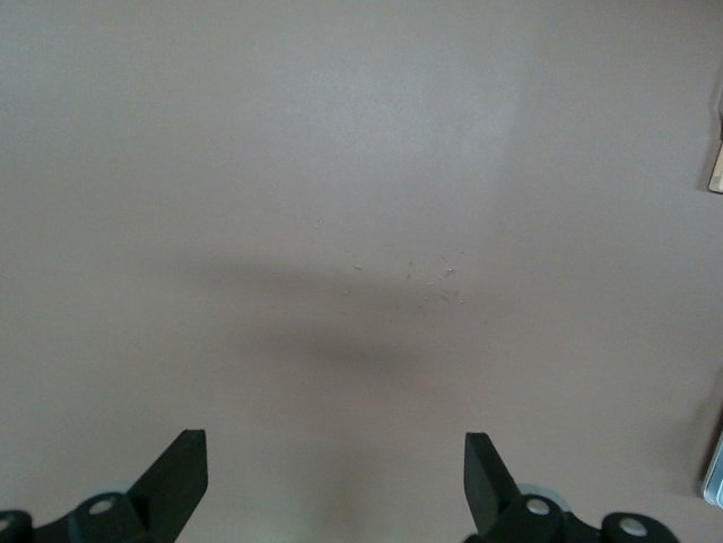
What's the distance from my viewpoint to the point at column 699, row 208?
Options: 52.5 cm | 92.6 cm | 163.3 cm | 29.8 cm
52.5 cm

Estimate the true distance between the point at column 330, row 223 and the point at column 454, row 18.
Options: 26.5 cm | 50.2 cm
26.5 cm

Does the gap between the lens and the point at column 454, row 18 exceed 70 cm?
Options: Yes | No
No

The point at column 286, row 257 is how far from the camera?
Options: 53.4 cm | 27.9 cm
53.4 cm

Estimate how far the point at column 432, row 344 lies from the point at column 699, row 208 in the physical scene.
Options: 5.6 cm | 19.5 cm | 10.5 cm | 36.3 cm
36.3 cm

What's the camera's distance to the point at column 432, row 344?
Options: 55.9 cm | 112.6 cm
55.9 cm

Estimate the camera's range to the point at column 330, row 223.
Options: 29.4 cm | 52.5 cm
52.5 cm

